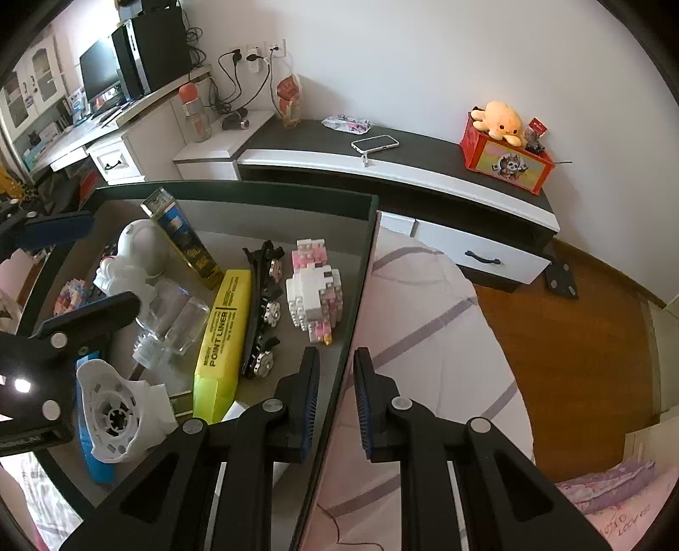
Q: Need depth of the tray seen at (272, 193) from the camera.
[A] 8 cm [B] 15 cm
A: B
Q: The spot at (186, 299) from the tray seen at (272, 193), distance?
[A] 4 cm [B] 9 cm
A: B
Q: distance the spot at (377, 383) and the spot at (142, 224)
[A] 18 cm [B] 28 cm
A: A
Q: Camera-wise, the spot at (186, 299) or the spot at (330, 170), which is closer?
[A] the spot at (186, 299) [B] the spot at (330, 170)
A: A
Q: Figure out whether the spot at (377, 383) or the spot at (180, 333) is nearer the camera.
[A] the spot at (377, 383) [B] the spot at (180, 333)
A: A
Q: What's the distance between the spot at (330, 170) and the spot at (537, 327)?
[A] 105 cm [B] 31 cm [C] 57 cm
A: A
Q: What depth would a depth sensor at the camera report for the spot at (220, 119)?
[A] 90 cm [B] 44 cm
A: A
